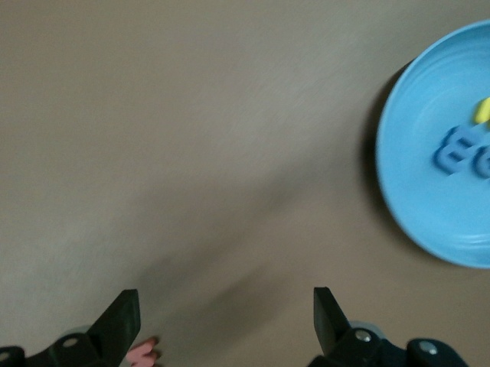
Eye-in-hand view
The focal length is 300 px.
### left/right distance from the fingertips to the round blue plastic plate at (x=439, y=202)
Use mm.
Right: 181 millimeters.

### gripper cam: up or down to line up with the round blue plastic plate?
Up.

